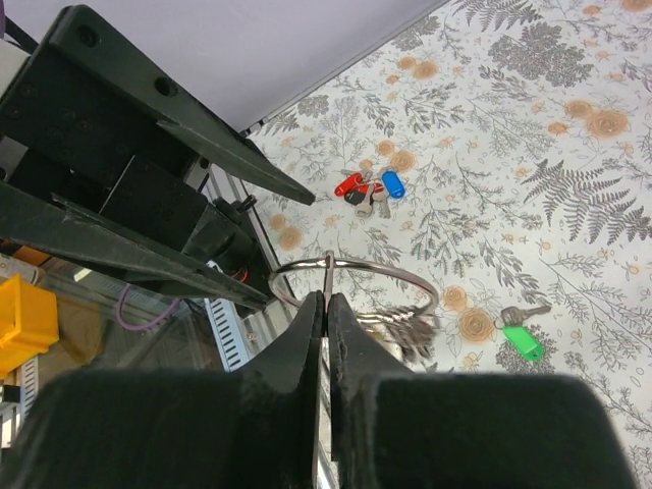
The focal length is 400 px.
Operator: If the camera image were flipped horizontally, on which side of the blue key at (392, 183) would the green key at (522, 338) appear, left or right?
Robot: left
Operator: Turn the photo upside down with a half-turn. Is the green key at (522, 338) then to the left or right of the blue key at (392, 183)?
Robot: left
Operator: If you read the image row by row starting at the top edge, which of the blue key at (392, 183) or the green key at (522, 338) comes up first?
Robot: the blue key
